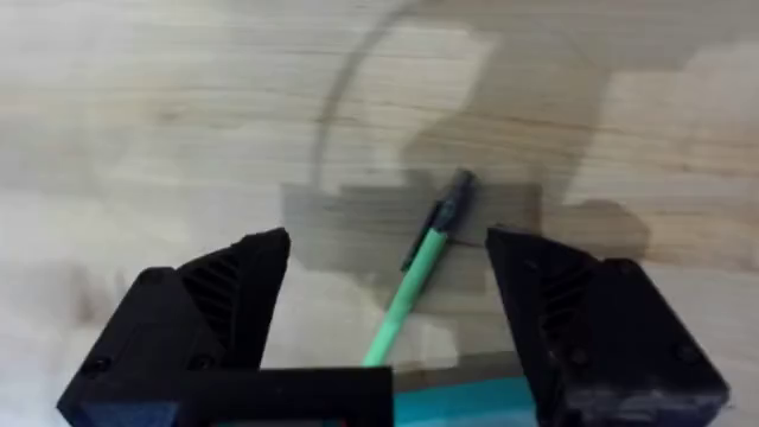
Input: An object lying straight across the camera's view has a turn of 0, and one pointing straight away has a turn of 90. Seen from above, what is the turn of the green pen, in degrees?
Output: 65
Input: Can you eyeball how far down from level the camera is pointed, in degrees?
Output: 70
